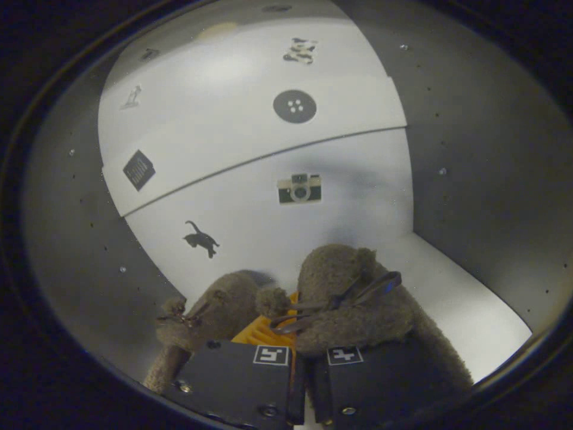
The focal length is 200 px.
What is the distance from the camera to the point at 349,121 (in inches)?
6.46

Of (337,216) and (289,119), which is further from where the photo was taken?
(337,216)

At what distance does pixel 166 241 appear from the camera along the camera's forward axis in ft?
0.647

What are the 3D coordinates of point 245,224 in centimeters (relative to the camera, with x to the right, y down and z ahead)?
(-4.3, 1.1, 19.9)

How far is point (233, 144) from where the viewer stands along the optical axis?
166 millimetres

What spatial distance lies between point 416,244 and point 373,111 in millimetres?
189

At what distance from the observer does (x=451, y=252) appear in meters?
0.156

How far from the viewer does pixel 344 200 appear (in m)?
0.199

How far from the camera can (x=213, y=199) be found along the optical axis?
0.606 feet

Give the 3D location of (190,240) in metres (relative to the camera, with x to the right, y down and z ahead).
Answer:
(-0.109, 0.032, 0.200)

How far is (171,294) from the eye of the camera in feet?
0.709

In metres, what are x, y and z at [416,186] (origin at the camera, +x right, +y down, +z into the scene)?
(0.151, -0.041, 0.191)

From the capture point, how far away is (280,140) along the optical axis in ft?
0.552

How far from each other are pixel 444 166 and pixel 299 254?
0.191 meters

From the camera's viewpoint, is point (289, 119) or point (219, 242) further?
point (219, 242)

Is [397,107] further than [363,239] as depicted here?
No

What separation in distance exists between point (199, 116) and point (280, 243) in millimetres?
175

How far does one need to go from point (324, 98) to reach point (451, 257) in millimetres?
237

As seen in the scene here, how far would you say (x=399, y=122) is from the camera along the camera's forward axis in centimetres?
16.3

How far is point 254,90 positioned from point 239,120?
3.8 cm

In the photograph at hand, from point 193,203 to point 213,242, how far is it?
0.177 ft
